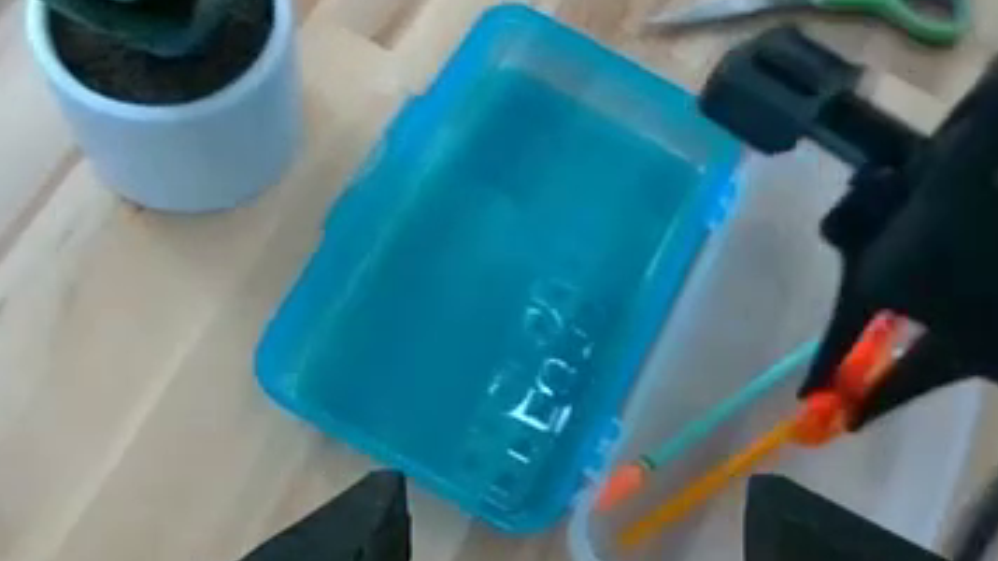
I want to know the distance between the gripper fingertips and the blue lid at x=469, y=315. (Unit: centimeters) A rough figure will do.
29 centimeters

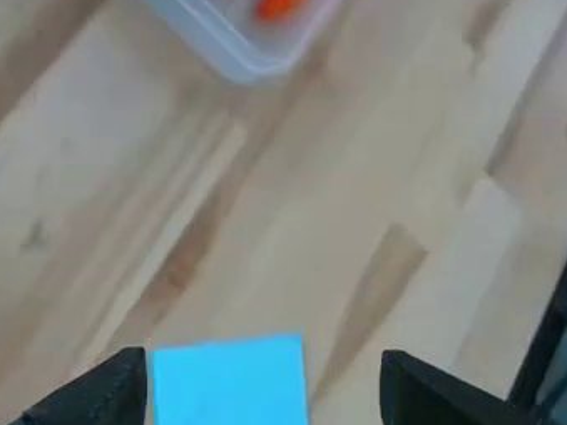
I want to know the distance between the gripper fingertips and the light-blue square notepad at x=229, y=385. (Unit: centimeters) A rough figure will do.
15 centimeters

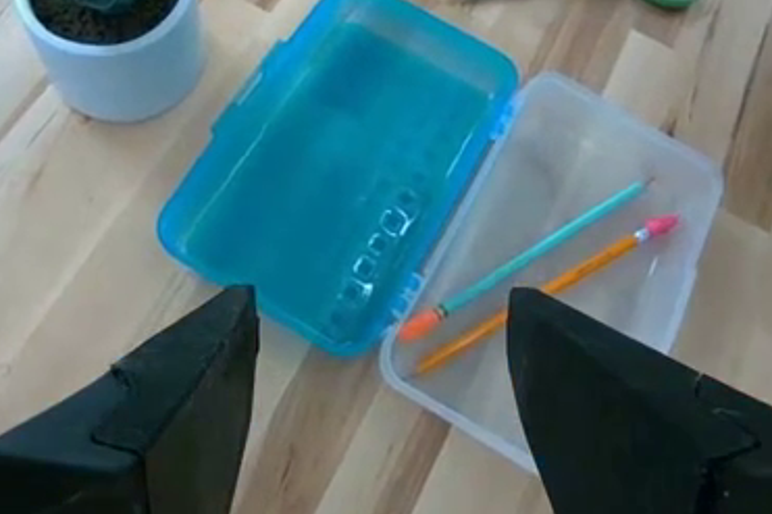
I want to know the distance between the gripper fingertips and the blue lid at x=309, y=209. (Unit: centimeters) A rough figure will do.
29 centimeters

